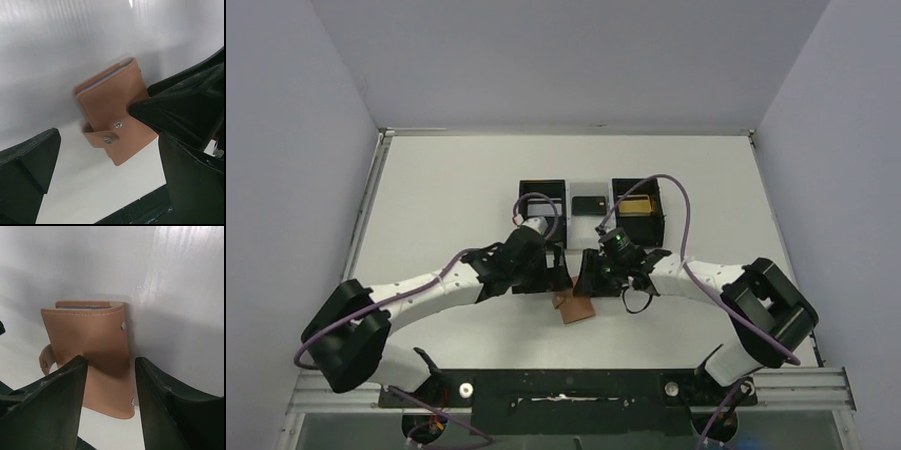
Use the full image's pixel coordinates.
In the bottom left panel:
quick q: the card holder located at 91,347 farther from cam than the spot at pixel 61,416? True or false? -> True.
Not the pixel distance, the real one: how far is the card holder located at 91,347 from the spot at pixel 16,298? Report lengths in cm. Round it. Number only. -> 11
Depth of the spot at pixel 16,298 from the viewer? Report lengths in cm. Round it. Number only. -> 19
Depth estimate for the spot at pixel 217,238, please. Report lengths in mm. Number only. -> 94
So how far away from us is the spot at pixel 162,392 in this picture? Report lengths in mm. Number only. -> 73
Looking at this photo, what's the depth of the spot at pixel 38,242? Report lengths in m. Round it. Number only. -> 0.15
